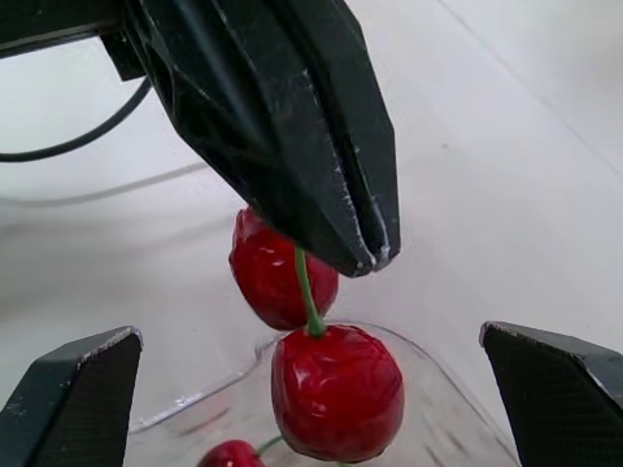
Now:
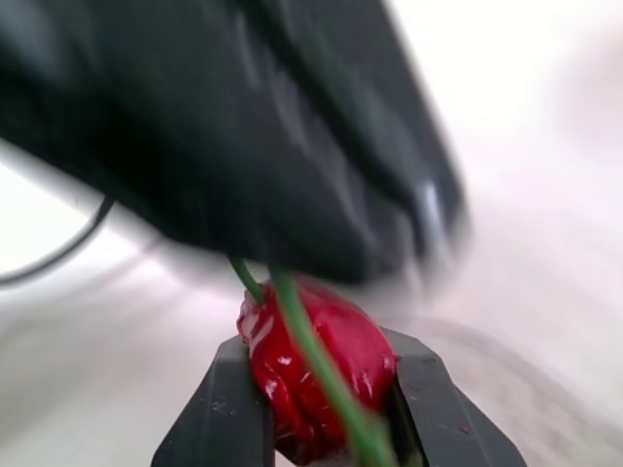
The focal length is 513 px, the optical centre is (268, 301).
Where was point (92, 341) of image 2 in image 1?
[75, 273]
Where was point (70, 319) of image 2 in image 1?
[58, 248]
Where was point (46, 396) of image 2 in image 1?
[20, 312]
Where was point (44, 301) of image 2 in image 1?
[36, 224]
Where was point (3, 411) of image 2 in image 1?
out of view
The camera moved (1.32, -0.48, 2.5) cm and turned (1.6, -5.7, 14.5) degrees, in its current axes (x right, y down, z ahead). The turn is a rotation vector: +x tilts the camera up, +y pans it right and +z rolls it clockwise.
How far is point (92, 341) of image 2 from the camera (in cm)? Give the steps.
Same point in image 1: (75, 273)
Lens distortion: small
Without the rotation = (75, 273) rotated by (-1.6, 5.7, -14.5) degrees = (132, 329)
Shift in x = 132 - 92 = 40 px
Pixels from centre = 132 - 268 = -136 px
Depth = (focal length * move right - pixels from centre * move ahead) / shift = (513 * 1.32 - (-136) * 2.5) / 40 = (677.16 - (-340)) / 40 = 1017.16 / 40 = 25.4 cm
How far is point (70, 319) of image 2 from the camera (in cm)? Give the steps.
Same point in image 1: (58, 248)
Lens distortion: small
Without the rotation = (58, 248) rotated by (-1.6, 5.7, -14.5) degrees = (111, 310)
Shift in x = 111 - 70 = 41 px
Pixels from centre = 111 - 268 = -157 px
Depth = (focal length * move right - pixels from centre * move ahead) / shift = (513 * 1.32 - (-157) * 2.5) / 41 = (677.16 - (-392.5)) / 41 = 1069.66 / 41 = 26.1 cm
